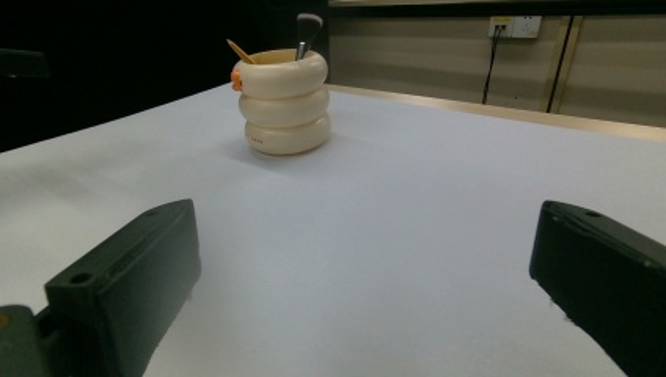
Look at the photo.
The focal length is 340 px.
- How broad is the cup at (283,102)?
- approx. 0.097 metres
